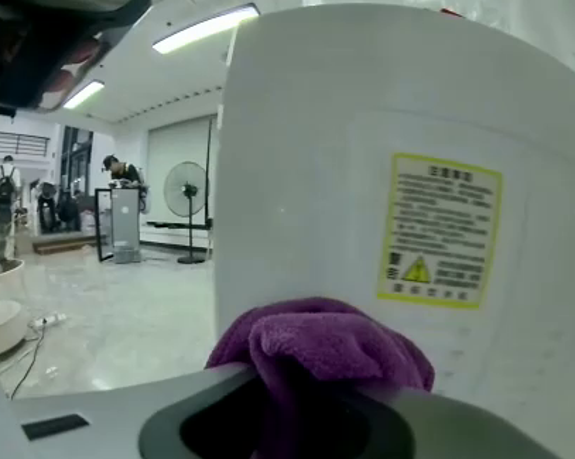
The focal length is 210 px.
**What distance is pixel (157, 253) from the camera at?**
3.47 metres.

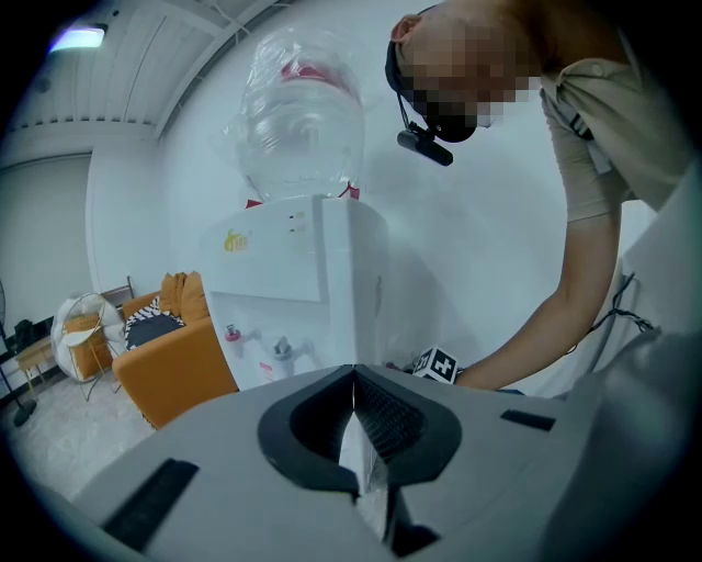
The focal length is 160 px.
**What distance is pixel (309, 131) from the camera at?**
0.19 metres.

